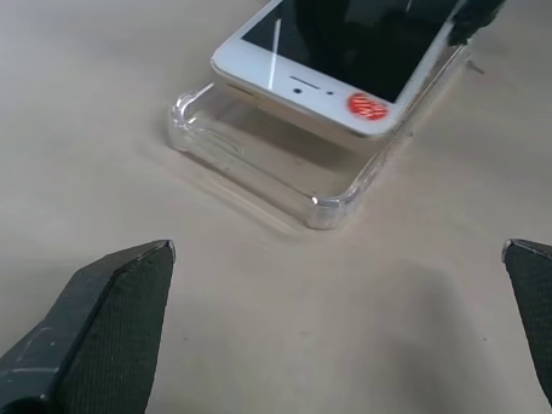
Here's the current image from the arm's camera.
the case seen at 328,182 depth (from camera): 6in
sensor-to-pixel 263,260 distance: 5in
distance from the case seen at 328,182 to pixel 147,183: 2in
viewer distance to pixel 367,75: 5in
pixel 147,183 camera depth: 5in
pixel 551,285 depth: 3in
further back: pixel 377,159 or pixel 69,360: pixel 377,159
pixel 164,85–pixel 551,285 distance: 5in
